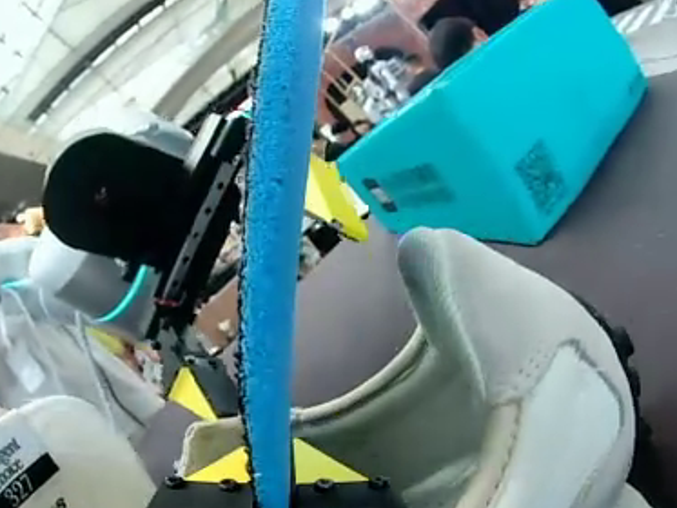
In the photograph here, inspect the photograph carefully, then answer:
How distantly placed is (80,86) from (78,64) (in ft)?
1.816

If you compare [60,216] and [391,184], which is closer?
[60,216]

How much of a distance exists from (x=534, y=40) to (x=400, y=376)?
0.307 meters

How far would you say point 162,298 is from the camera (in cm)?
19.2

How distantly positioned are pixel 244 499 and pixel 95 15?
6210 millimetres

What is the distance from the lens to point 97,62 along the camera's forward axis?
14.685ft

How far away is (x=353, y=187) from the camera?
22.88 inches

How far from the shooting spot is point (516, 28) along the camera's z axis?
0.255 m

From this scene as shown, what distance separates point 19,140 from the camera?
404.9 cm

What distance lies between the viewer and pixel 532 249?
0.278 m

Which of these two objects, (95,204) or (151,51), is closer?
(95,204)

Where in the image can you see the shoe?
[489,403]

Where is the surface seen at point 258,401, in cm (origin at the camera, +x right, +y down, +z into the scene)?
(-1.4, 2.6, 6.2)

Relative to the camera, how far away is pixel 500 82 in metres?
0.253

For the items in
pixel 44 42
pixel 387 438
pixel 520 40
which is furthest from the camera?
pixel 44 42

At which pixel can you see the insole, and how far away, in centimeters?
(280, 166), 5.5 centimeters

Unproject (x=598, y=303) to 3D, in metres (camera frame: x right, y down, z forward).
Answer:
(0.151, 0.022, 0.182)

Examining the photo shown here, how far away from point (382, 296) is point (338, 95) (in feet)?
20.960

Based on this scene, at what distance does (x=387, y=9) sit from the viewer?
5.355m
